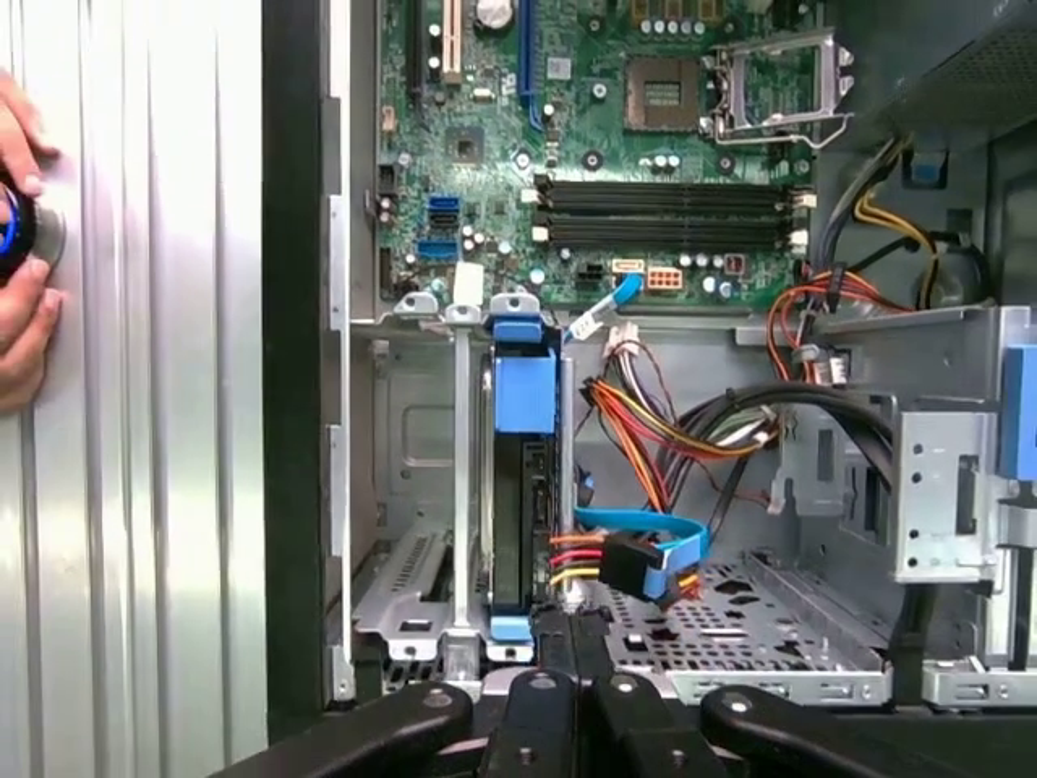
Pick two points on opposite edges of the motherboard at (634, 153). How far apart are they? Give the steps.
True size ≈ 24.6 cm
Opposite edges: (379, 146), (810, 158)
Apparent size = √((810 − 379)² + (158 − 146)²) = 431 px
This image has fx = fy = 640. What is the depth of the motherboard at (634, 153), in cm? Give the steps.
Distance from the camera = focal length × true size / apparent size = 640 × 24.6 / 431 = 36.5 cm
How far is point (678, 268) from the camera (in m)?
0.365
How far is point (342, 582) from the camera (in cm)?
22.2
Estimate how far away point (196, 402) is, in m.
0.387
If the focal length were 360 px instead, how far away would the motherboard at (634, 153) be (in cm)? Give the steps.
Distance from the camera = focal length × true size / apparent size = 360 × 24.6 / 431 = 20.5 cm
